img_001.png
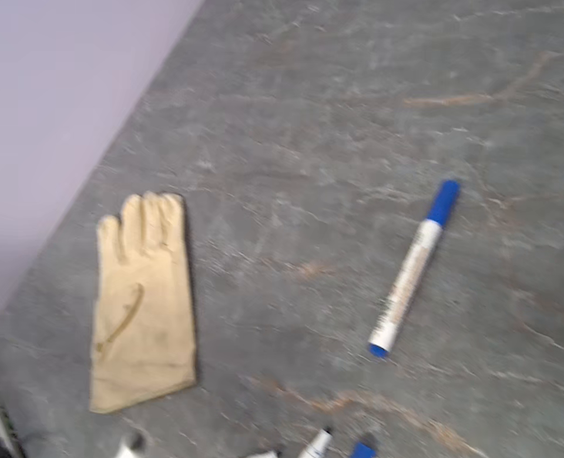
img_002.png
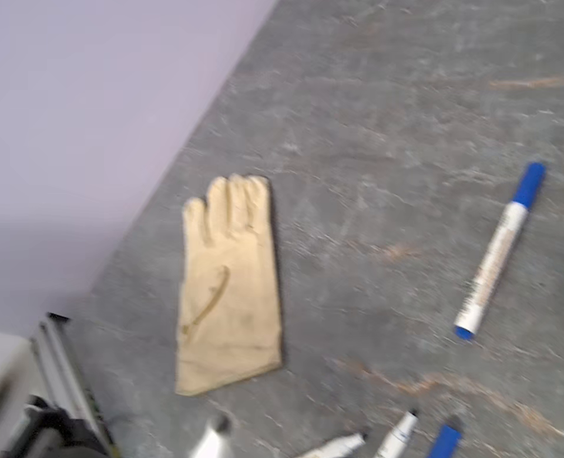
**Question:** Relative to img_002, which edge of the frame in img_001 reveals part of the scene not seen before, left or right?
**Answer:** right

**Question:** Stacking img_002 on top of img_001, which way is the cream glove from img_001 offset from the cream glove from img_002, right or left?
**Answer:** left

